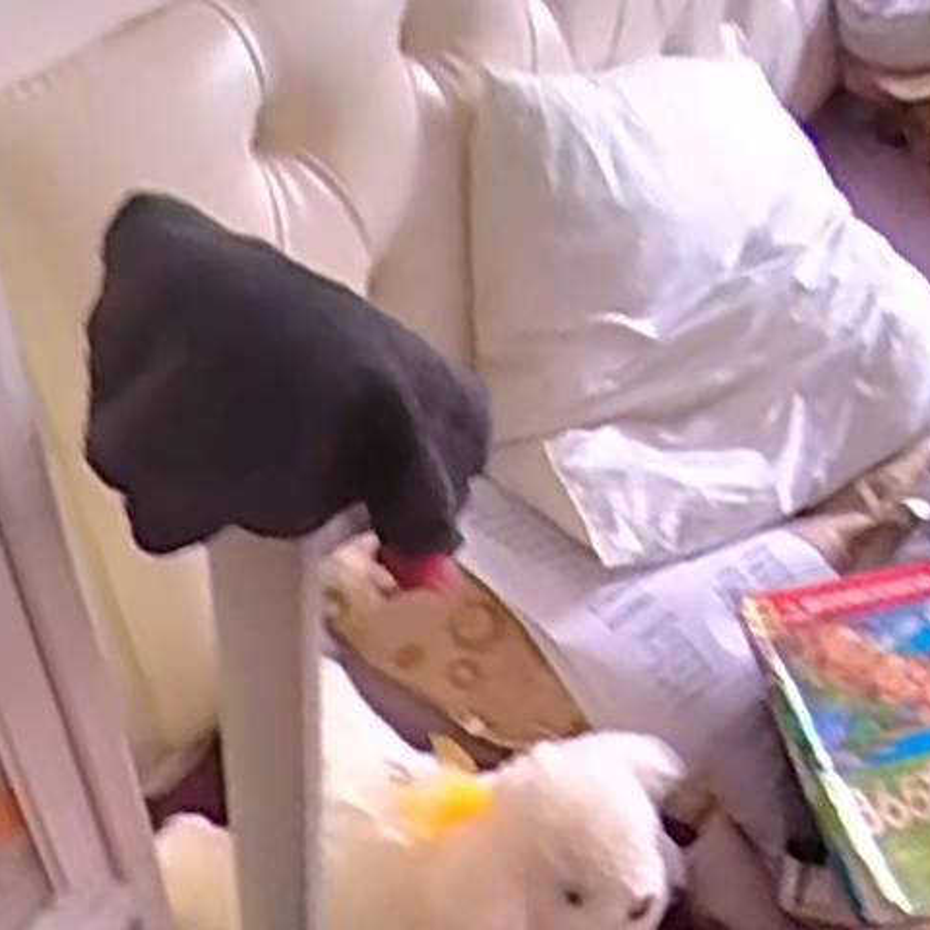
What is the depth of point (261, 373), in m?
0.362
